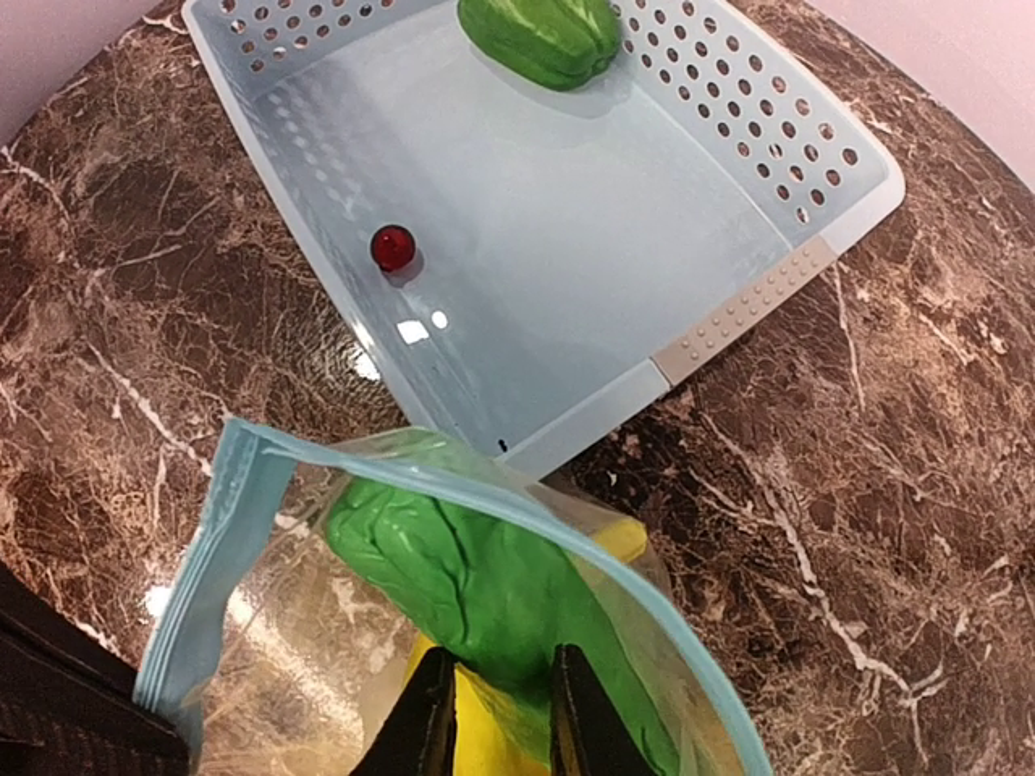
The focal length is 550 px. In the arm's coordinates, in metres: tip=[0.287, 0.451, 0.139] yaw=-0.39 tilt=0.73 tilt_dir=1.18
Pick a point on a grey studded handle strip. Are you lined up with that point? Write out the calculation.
Grey studded handle strip: pixel (744, 307)
Spot straight below the gripper: (504, 670)
Error right in the image ≈ 0.073 m
Error up in the image ≈ 0.089 m
Image right, in the arm's axes = (cos(yaw), sin(yaw)) = (cos(-0.39), sin(-0.39)) = (0.925, -0.380)
Image up, in the arm's axes = (-sin(yaw), cos(yaw)) = (0.380, 0.925)
Move = error right · image right + error up · image up = 0.073 · (0.925, -0.380) + 0.089 · (0.380, 0.925) = (0.101, 0.055) m
Goal = tip + move = (0.287, 0.451) + (0.101, 0.055) = (0.388, 0.506) m
Length of the move = √(0.101² + 0.055²) = 0.115 m
Lined up (within 0.02 m)? 0.115 ≥ 0.02, so no
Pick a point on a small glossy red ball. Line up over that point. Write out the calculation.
Small glossy red ball: pixel (392, 246)
Spot straight below the gripper: (504, 670)
Error right in the image ≈ -0.049 m
Error up in the image ≈ 0.148 m
Image right, in the arm's axes = (cos(yaw), sin(yaw)) = (cos(-0.39), sin(-0.39)) = (0.925, -0.380)
Image up, in the arm's axes = (-sin(yaw), cos(yaw)) = (0.380, 0.925)
Move = error right · image right + error up · image up = -0.049 · (0.925, -0.380) + 0.148 · (0.380, 0.925) = (0.011, 0.156) m
Goal = tip + move = (0.287, 0.451) + (0.011, 0.156) = (0.298, 0.607) m
Length of the move = √(0.011² + 0.156²) = 0.156 m
Lined up before the move (within 0.02 m)? 0.156 ≥ 0.02, so no
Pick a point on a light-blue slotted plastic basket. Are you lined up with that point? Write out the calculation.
Light-blue slotted plastic basket: pixel (712, 97)
Spot straight below the gripper: (504, 670)
Error right in the image ≈ 0.104 m
Error up in the image ≈ 0.229 m
Image right, in the arm's axes = (cos(yaw), sin(yaw)) = (cos(-0.39), sin(-0.39)) = (0.925, -0.380)
Image up, in the arm's axes = (-sin(yaw), cos(yaw)) = (0.380, 0.925)
Move = error right · image right + error up · image up = 0.104 · (0.925, -0.380) + 0.229 · (0.380, 0.925) = (0.183, 0.172) m
Goal = tip + move = (0.287, 0.451) + (0.183, 0.172) = (0.470, 0.623) m
Length of the move = √(0.183² + 0.172²) = 0.251 m
Lined up (within 0.02 m)? 0.251 ≥ 0.02, so no
